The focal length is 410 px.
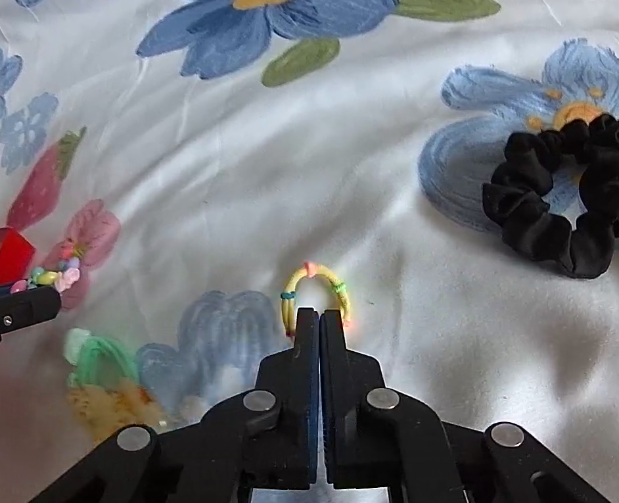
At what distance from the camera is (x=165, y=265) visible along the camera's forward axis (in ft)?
0.64

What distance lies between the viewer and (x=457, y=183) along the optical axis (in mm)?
159

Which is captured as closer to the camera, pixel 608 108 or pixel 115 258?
pixel 608 108

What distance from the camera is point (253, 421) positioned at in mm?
76

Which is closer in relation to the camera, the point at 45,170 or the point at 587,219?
the point at 587,219

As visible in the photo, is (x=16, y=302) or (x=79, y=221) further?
(x=79, y=221)

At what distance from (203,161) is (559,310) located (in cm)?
19.5

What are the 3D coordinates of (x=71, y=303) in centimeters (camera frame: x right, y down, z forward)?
(-13.8, 3.3, 20.6)

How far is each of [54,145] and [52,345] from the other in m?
0.23

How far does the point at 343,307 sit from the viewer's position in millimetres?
147

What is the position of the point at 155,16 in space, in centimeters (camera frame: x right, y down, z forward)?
(-17.1, -25.4, 36.6)

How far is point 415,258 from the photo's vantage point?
0.15 m

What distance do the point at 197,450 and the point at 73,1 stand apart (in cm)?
51.4

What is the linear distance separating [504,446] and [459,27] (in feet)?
0.85

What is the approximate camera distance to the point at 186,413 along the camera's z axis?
150mm

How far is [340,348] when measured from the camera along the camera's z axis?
0.10 meters

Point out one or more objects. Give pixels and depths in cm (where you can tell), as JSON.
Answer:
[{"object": "black scrunchie", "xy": [568, 198], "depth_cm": 13.2}, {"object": "small yellow band", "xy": [316, 290]}]

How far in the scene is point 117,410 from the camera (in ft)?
0.44
